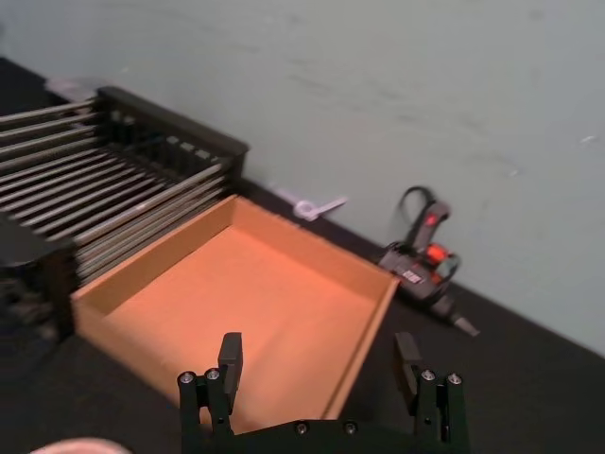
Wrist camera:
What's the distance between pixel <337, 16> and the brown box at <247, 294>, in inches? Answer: 11.8
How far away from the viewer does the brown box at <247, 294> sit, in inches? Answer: 14.0
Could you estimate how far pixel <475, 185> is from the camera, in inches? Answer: 15.4
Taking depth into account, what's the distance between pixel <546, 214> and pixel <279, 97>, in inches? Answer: 12.8
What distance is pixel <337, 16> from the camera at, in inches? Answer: 15.2
